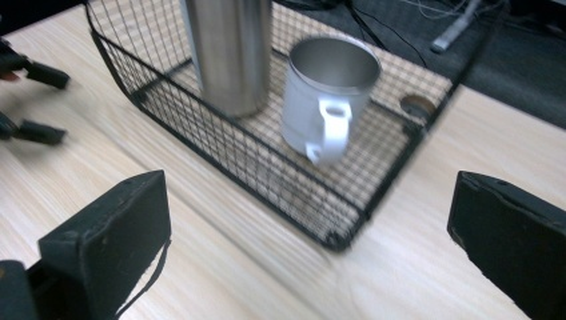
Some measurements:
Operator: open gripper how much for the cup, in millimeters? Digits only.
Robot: 75
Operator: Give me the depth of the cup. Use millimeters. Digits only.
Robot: 290
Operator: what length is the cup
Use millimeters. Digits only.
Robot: 125
